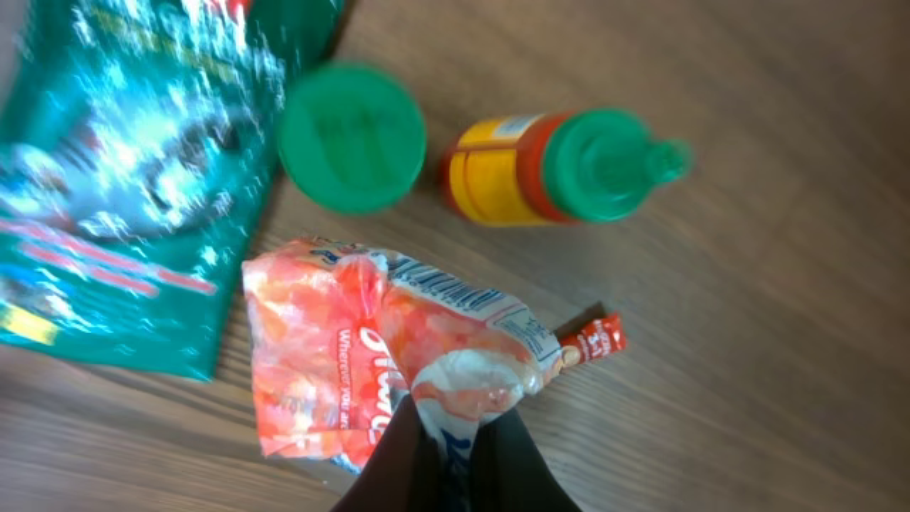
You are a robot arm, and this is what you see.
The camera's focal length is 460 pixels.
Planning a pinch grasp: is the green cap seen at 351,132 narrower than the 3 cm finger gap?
Nope
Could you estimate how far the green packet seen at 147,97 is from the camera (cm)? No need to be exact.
Roughly 24 cm
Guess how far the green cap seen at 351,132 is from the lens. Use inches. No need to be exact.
Roughly 8 in
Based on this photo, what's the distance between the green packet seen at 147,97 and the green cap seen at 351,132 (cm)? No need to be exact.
Roughly 12 cm
